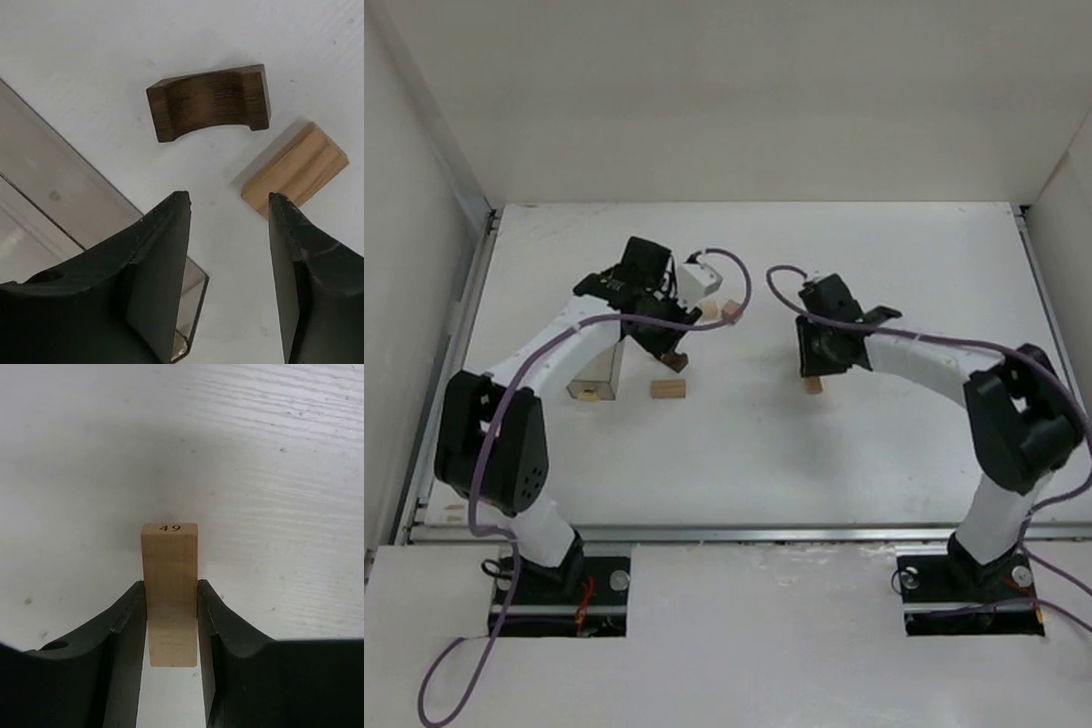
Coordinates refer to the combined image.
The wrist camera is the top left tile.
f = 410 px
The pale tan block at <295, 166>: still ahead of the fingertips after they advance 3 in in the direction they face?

No

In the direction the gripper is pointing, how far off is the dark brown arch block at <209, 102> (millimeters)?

80 mm

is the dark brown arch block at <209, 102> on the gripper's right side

No

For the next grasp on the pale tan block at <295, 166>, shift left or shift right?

Right

